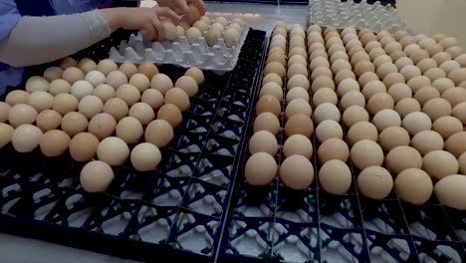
1. If you measured the egg tray located at column 179, row 53 with a tape, what would you get along its longest side?
A. 42.2 cm B. 24.9 cm C. 14.7 cm D. 8.7 cm
B
2. Any idea how wide the egg located at column 413, row 186 is?
A. 3.0 cm B. 7.5 cm C. 11.9 cm D. 4.7 cm
D
3. How far would I have to move to get from the egg located at column 413, row 186 to the egg tray located at column 179, row 53 in a straight line?
A. 25.6 cm B. 6.4 cm C. 12.8 cm D. 51.1 cm
D
4. Which has the lower depth value, the egg tray located at column 179, row 53 or the brown egg located at column 403, row 158?
A. the brown egg B. the egg tray
A
